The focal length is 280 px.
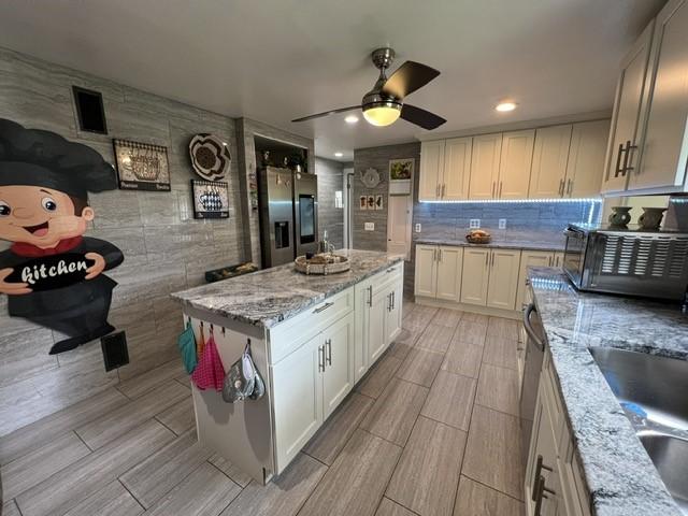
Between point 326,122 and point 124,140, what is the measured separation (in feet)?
6.21

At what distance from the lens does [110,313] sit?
224 centimetres

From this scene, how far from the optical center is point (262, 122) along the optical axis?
3223 mm

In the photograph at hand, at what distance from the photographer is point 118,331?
229 cm

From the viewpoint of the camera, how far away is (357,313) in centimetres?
205

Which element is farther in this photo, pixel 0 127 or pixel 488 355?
pixel 488 355

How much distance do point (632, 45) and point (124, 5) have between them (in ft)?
8.98

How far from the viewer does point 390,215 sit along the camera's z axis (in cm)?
460

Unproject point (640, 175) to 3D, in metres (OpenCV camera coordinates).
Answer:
(1.49, -0.41, 1.42)

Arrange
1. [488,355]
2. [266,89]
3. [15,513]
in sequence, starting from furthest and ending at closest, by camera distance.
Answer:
[488,355] → [266,89] → [15,513]

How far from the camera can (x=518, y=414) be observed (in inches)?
77.0

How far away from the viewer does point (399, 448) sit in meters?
1.71

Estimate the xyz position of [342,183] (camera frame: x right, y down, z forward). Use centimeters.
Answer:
(-3, -158, 601)

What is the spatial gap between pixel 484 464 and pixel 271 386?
1.29 metres

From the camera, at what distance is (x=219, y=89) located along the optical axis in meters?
2.34

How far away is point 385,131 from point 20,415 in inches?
165

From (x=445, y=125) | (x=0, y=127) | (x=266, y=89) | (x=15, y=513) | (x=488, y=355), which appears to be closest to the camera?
(x=15, y=513)

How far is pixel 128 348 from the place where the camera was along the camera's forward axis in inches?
93.0

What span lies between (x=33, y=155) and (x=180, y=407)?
1.94 metres

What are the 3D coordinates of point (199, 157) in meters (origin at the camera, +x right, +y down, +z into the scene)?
(-1.40, -0.97, 2.74)

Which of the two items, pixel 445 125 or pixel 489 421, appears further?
pixel 445 125

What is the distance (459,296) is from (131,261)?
3671 mm

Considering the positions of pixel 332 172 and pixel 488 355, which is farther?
pixel 332 172
